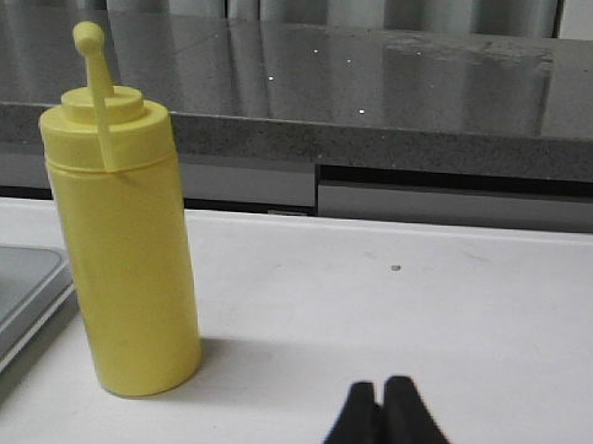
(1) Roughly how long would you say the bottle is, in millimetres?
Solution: 203 mm.
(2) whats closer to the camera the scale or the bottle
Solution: The bottle.
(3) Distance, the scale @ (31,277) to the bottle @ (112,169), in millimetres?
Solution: 164 mm.
